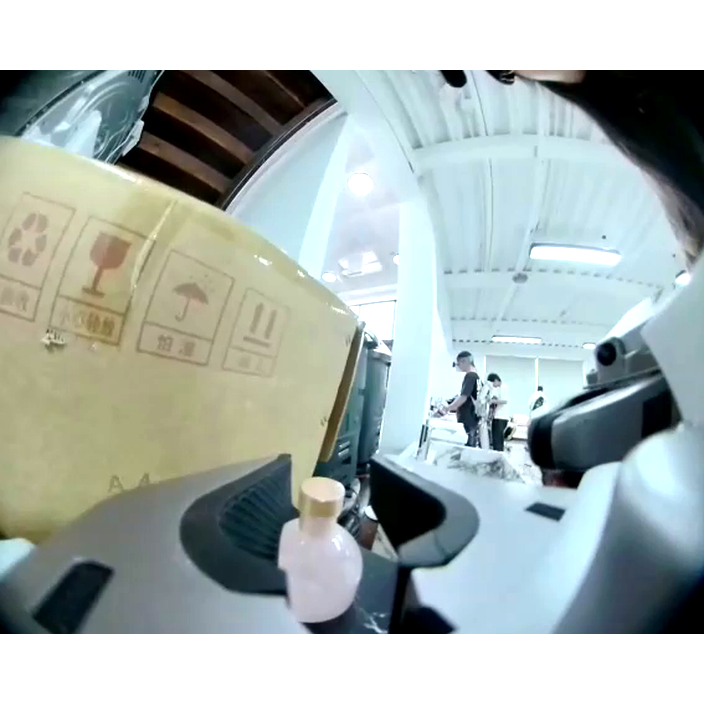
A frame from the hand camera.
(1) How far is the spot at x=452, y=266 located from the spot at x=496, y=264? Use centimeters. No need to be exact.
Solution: 62 cm.
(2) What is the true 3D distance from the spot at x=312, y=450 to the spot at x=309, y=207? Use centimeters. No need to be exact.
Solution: 69 cm.
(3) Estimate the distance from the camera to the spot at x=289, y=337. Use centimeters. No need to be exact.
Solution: 18 cm.
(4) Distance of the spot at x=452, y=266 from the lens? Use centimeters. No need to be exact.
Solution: 247 cm.
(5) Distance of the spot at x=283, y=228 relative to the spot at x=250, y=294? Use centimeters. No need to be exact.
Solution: 62 cm.
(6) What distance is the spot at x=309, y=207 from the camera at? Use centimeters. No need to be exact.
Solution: 53 cm.
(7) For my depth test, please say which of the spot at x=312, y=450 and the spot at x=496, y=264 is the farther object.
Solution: The spot at x=496, y=264.
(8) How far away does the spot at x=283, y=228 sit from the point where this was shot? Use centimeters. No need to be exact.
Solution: 58 cm.
